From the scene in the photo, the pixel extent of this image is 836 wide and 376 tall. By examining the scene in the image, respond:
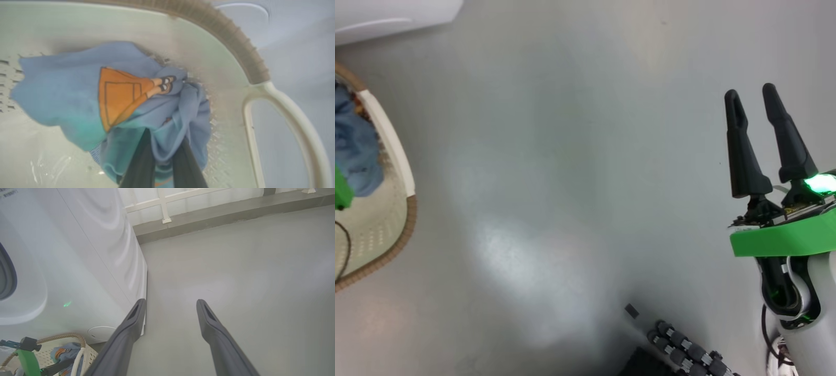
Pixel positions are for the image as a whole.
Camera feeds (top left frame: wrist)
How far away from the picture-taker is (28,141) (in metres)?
0.15

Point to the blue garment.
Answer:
(66,89)

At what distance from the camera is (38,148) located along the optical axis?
152 millimetres

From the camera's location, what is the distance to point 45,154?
0.507 ft

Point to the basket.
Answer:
[235,44]

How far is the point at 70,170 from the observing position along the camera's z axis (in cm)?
16.1

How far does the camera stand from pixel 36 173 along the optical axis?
0.15 metres

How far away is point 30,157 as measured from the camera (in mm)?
150
